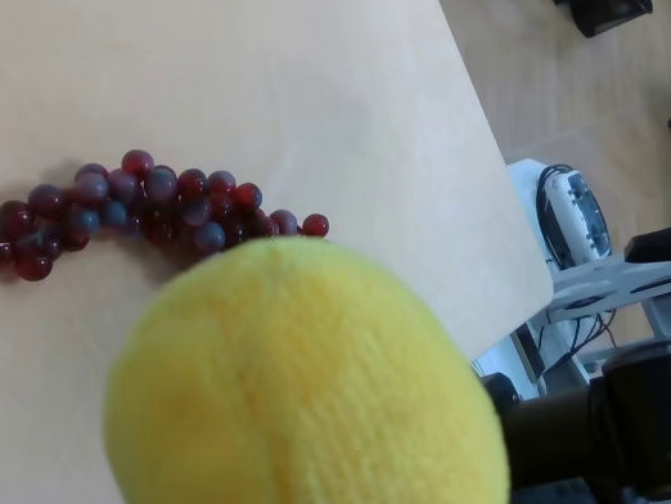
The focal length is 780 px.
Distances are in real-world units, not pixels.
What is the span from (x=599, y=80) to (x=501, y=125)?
3.877 ft

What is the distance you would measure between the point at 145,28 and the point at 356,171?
238mm

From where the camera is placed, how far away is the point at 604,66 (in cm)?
396.8

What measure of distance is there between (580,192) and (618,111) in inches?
91.37

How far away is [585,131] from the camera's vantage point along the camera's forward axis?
3.513m

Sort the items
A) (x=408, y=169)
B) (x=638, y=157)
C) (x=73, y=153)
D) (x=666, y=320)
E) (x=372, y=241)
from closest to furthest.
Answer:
(x=73, y=153) → (x=372, y=241) → (x=408, y=169) → (x=666, y=320) → (x=638, y=157)

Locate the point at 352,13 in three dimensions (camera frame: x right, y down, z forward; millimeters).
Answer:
(17, -233, 776)

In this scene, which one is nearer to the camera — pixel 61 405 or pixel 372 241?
pixel 61 405

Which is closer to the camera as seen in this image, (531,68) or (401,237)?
(401,237)

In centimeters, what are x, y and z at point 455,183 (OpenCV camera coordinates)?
(12.8, -7.3, 84.1)

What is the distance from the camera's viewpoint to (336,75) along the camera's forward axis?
2.371 feet

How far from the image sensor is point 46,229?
409mm

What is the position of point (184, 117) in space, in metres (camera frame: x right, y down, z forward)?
(-0.105, -0.093, 0.545)

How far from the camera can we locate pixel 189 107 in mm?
553

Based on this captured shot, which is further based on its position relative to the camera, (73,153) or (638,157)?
(638,157)

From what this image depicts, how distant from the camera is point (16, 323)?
15.80 inches

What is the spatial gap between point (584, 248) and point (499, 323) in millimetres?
1058

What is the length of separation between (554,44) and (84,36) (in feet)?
11.039

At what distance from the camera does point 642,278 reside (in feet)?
5.317

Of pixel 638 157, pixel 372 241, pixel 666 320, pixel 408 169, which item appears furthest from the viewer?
pixel 638 157

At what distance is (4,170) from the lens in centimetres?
42.3

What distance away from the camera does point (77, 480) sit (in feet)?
1.315

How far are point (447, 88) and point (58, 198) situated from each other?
57.4 centimetres
